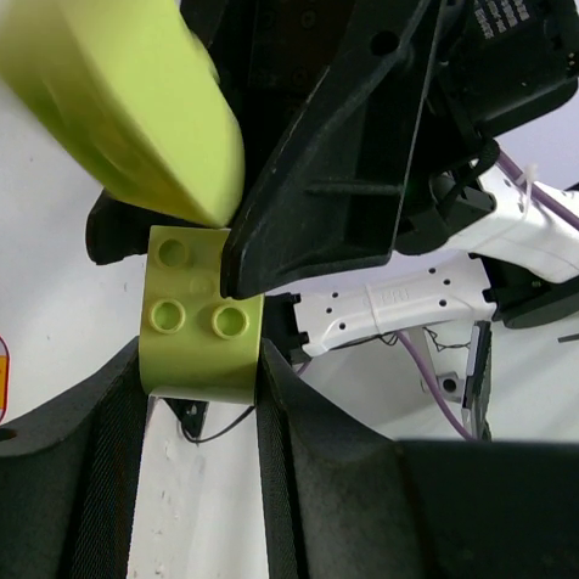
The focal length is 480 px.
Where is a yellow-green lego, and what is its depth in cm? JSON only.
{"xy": [200, 338], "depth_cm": 12.0}
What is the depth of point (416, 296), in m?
0.49
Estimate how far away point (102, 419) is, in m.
0.09
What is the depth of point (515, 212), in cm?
33.1
